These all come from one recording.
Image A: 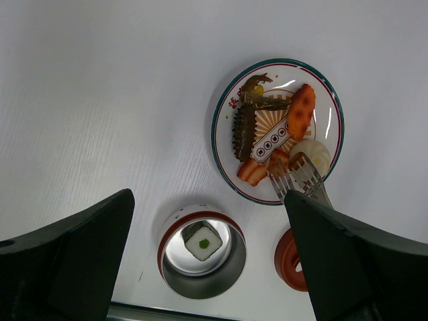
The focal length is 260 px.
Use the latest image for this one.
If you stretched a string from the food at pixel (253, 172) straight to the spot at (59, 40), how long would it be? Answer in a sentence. The food at pixel (253, 172) and the spot at (59, 40) are 28.2 centimeters apart.
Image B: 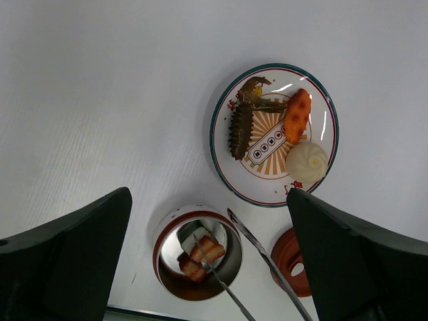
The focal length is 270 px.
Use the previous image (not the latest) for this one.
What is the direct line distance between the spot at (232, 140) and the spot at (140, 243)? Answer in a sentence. The vector from the spot at (232, 140) to the spot at (140, 243) has a length of 18.7 centimeters.
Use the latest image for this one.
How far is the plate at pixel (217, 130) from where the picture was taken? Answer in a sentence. The plate at pixel (217, 130) appears at a camera distance of 36.2 centimeters.
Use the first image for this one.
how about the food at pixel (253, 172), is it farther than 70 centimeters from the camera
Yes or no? no
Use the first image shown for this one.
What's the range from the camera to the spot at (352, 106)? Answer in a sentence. The camera is separated from the spot at (352, 106) by 40.3 centimeters.
